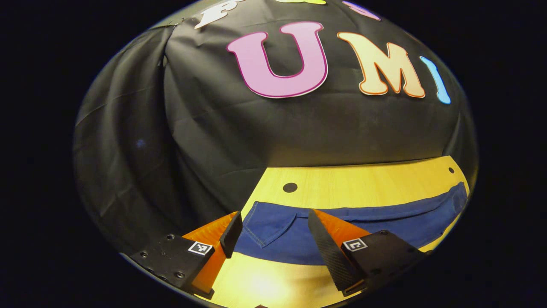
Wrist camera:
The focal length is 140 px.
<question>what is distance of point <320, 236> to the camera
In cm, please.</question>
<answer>9.6 cm</answer>
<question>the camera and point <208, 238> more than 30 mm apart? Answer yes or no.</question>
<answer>yes</answer>
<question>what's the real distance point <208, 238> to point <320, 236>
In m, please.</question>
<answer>0.093 m</answer>
